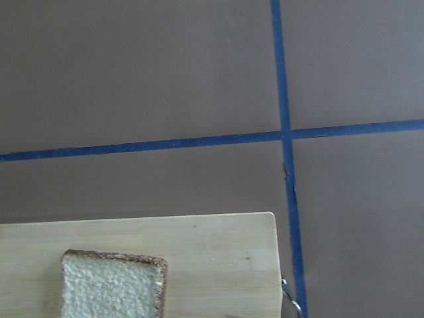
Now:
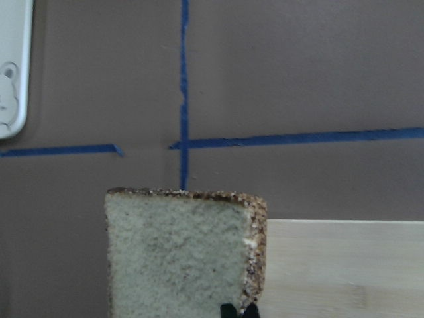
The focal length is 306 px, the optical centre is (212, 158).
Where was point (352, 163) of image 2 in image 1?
[84, 174]
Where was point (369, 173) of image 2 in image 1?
[95, 182]
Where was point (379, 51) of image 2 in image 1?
[107, 80]
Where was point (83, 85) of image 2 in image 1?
out of view
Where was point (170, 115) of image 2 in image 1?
out of view
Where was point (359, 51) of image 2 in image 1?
[93, 79]
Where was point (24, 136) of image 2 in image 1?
out of view
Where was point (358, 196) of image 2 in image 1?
[86, 201]
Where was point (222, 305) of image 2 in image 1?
out of view
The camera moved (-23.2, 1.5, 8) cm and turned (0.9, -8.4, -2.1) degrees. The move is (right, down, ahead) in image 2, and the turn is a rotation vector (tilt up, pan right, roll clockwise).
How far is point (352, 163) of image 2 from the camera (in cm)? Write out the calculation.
Match in image 1: (84, 174)
Lens distortion: small
Without the rotation = (84, 174) rotated by (-0.9, 8.4, 2.1) degrees = (133, 174)
Disparity in x = 133 - 352 = -219 px
Pixels from centre = 133 - 212 = -79 px
Depth = (focal length * move right - pixels from centre * move ahead) / disparity = (306 * (-23.2) - (-79) * 8) / (-219) = (-7099.2 - (-632)) / (-219) = -6467.2 / (-219) = 29.5 cm
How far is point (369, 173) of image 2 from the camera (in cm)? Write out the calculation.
Match in image 1: (95, 182)
Lens distortion: small
Without the rotation = (95, 182) rotated by (-0.9, 8.4, 2.1) degrees = (143, 182)
Disparity in x = 143 - 369 = -226 px
Pixels from centre = 143 - 212 = -69 px
Depth = (focal length * move right - pixels from centre * move ahead) / disparity = (306 * (-23.2) - (-69) * 8) / (-226) = (-7099.2 - (-552)) / (-226) = -6547.2 / (-226) = 29.0 cm
